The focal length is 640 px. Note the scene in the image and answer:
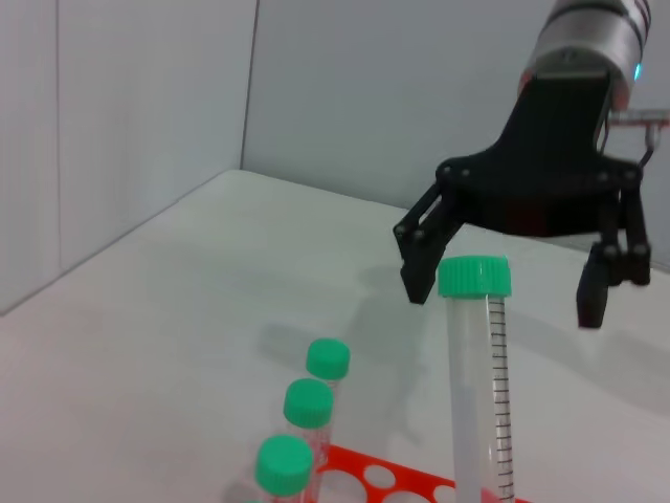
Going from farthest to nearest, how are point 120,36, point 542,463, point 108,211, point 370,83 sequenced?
point 370,83 > point 108,211 > point 120,36 > point 542,463

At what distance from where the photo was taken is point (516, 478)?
0.42m

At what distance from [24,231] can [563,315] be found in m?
0.49

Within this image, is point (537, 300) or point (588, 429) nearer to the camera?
point (588, 429)

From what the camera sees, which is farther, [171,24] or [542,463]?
[171,24]

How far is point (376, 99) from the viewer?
0.77 meters

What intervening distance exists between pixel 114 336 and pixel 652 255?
63.8cm

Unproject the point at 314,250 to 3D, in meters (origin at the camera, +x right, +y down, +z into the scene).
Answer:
(-0.014, -0.003, 0.664)

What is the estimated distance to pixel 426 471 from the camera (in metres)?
0.41

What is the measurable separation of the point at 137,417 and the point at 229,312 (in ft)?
0.47

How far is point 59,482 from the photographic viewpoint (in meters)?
0.35

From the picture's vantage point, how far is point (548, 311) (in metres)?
0.64

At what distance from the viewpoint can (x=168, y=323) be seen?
0.50 meters

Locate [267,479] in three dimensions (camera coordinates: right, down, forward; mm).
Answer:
(-22, 81, 231)

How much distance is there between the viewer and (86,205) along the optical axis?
53.7cm

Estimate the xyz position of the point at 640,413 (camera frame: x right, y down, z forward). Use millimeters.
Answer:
(247, 126, 510)

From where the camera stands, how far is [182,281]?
1.847 ft

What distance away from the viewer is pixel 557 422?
0.48 metres

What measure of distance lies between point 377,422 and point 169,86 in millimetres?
373

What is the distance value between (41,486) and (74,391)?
0.08 m

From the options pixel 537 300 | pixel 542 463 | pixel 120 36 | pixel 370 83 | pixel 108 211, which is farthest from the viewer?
pixel 370 83

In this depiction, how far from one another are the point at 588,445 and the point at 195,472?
279 millimetres

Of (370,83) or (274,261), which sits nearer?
(274,261)
